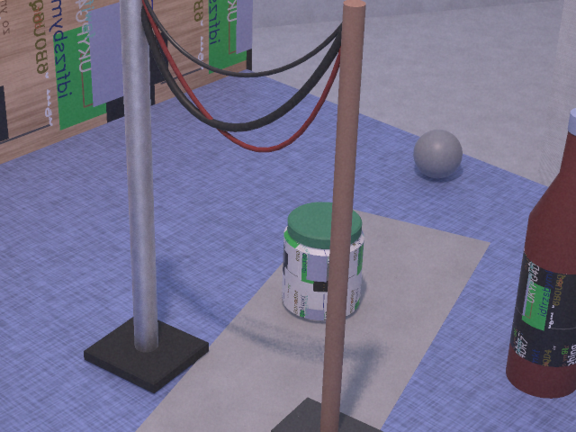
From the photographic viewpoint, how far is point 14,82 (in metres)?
1.572

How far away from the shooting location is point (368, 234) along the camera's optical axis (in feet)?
4.814

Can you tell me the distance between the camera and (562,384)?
118.6cm

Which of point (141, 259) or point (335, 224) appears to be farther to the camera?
point (141, 259)

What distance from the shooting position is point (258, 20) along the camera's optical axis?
4490 mm

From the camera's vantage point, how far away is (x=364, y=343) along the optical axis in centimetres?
126.6

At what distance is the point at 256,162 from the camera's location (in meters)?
1.630

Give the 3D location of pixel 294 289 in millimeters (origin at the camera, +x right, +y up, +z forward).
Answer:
(7, -81, 1285)

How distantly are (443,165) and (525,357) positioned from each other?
1.442ft

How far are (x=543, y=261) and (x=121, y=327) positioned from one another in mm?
450

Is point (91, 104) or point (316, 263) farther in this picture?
point (91, 104)

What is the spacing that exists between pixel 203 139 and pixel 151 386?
23.01 inches

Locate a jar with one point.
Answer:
[314,261]

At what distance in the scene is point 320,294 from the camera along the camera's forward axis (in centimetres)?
127.4

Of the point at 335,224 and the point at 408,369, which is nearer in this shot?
the point at 335,224

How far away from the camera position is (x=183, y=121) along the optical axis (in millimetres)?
1738

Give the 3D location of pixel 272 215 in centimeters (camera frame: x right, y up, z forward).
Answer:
(-2.0, 0.1, 150.2)

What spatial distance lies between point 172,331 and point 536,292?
1.262 ft
